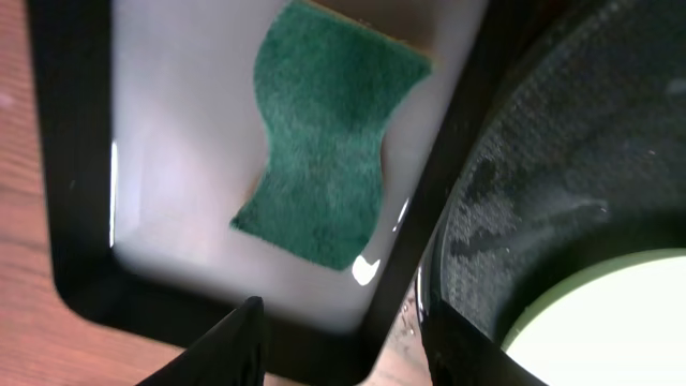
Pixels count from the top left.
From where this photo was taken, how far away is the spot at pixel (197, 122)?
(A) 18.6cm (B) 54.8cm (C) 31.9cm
(A)
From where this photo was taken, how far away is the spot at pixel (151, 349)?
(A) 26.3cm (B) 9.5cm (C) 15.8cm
(A)
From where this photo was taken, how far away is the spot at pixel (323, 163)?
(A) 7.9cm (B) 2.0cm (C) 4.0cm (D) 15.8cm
(D)
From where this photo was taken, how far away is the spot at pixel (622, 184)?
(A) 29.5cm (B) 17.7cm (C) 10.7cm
(B)
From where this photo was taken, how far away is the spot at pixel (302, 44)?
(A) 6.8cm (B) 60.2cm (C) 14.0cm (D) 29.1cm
(C)
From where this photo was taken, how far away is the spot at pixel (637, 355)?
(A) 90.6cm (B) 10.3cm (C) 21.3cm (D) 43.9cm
(C)
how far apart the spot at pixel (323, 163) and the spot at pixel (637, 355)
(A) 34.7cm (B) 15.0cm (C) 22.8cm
(C)
